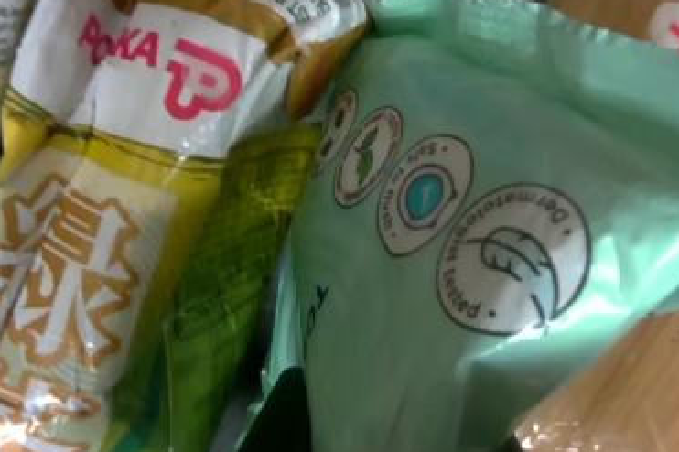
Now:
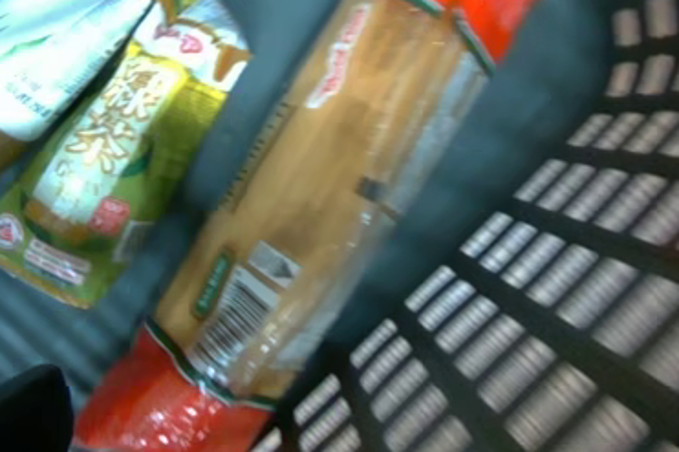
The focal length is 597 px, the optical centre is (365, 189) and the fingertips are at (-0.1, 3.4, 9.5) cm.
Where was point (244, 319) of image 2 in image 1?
out of view
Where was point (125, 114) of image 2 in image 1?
[43, 354]
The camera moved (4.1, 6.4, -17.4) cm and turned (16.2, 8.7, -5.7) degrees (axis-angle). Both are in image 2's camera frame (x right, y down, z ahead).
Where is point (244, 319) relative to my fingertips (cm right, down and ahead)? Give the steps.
Match in image 1: out of view, so can't triangulate
Depth by eye ≈ 24.4 cm
Right of the camera = (x - centre x) * depth / focal length = (244 - 365) * 24.4 / 597 = -4.9 cm
Down from the camera = (y - centre y) * depth / focal length = (319 - 189) * 24.4 / 597 = 5.3 cm
Offset = (right, down, depth) - fingertips = (-4.9, 5.3, 24.4) - (-0.1, 3.4, 9.5) = (-4.8, 1.9, 14.9) cm
Between the fingers? no
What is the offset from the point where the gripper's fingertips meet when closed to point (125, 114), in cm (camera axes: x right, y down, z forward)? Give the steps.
Match in image 1: (43, 354)
Lens distortion: small
With the camera's turn undone = (43, 354) rotated by (-16.2, -8.7, 5.7) degrees = (-170, 541)
Parallax in y = 541 - 114 = 427 px
Pixels from centre = 541 - 189 = 352 px
Depth = (focal length * move down - pixels from centre * move ahead) / parallax = (597 * 6.4 - 352 * (-17.4)) / 427 = (3820.8 - (-6124.8)) / 427 = 9945.6 / 427 = 23.3 cm
Right of the camera = (x - centre x) * depth / focal length = (125 - 365) * 23.3 / 597 = -9.4 cm
Down from the camera = (y - centre y) * depth / focal length = (114 - 189) * 23.3 / 597 = -2.9 cm
Offset = (right, down, depth) - fingertips = (-9.4, -2.9, 23.3) - (-0.1, 3.4, 9.5) = (-9.3, -6.3, 13.8) cm
Between the fingers? no
